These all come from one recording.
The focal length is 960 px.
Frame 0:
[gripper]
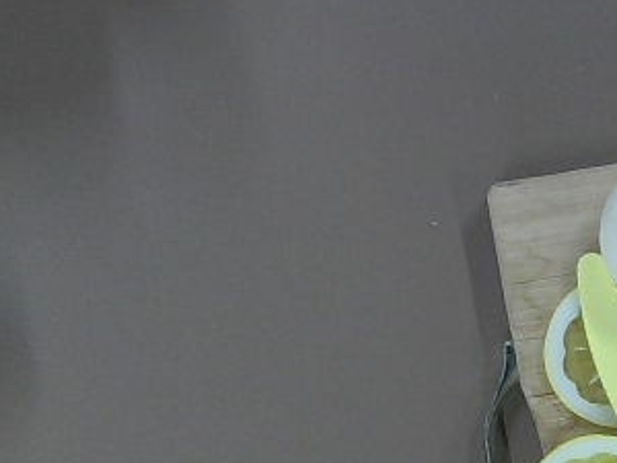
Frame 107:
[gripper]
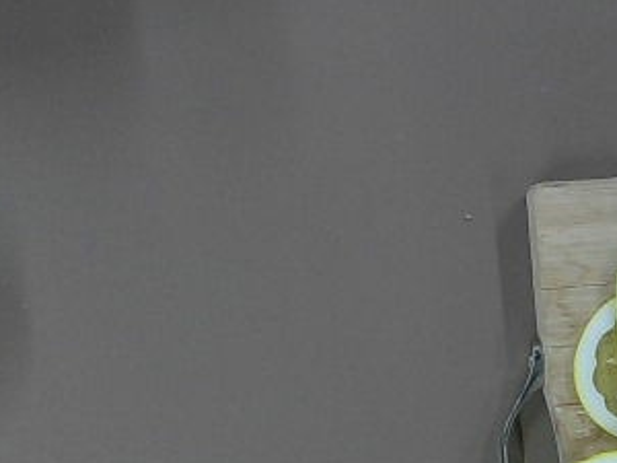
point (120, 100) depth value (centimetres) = 38.4
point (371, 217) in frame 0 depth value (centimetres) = 39.2
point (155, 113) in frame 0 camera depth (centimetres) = 41.4
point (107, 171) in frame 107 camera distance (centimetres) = 38.2
